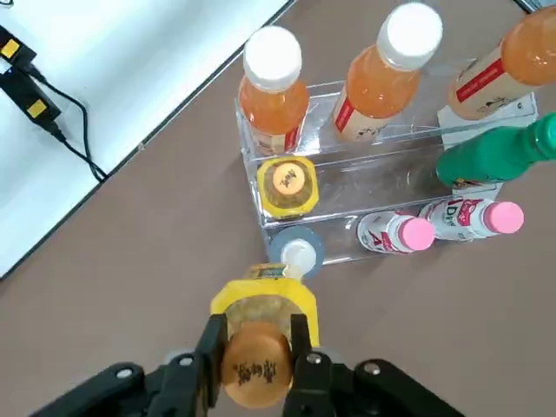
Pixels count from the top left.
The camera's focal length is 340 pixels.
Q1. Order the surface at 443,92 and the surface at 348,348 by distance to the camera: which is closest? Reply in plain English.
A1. In this photo, of the surface at 443,92 and the surface at 348,348, the one closer to the camera is the surface at 443,92.

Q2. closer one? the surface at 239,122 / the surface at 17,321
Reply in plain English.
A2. For the surface at 239,122 versus the surface at 17,321, closer to the camera is the surface at 239,122.

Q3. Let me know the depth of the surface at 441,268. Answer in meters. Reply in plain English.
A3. The picture puts the surface at 441,268 at a depth of 0.588 m.

